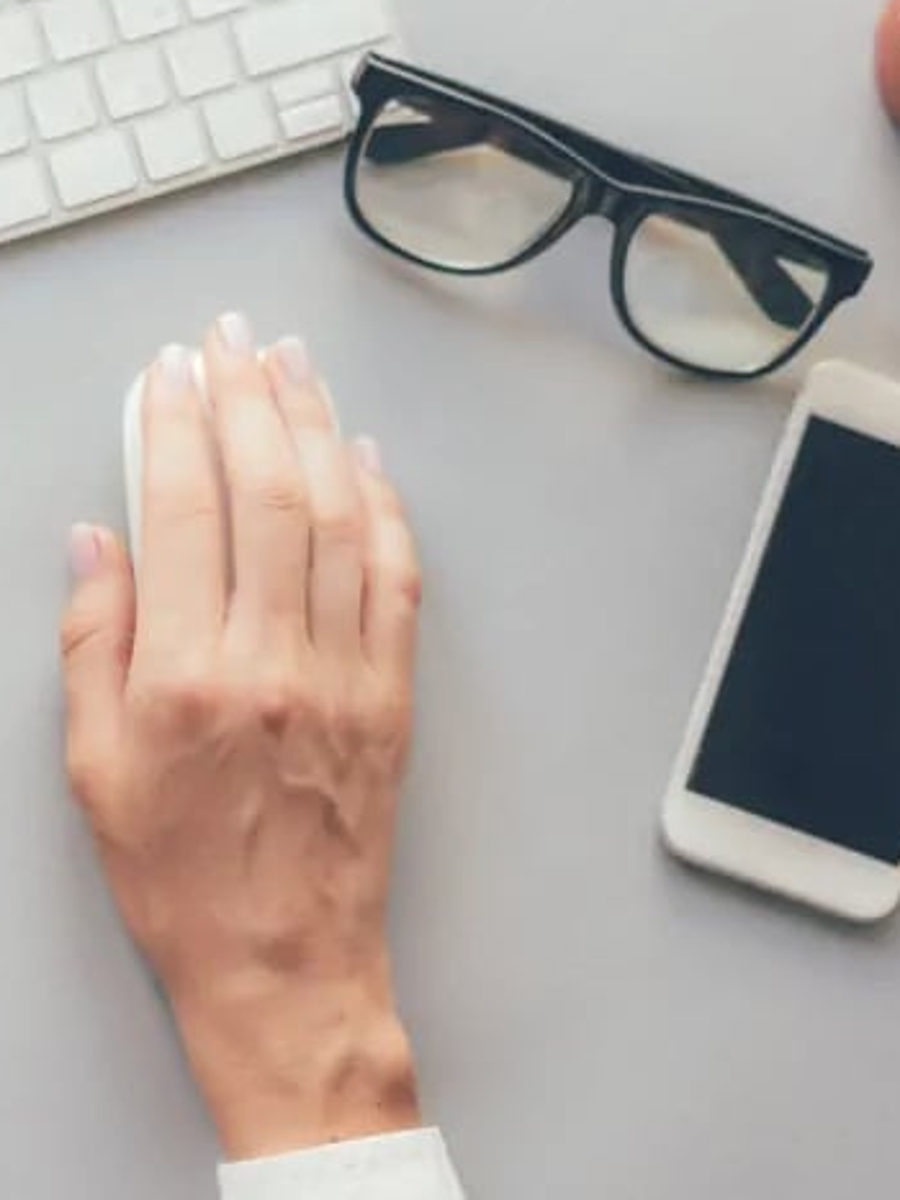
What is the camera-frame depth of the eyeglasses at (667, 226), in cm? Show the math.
Opposite edges: (353, 90), (860, 292)
Physical size across the line of sight ≈ 20.8 cm
Size in the image = √((860 - 353)² + (292 - 90)²) = 546 px
Focal length ≈ 1930 px
Distance = focal length · physical size / size in the image = 1930 · 20.8 / 546 = 73.5 cm
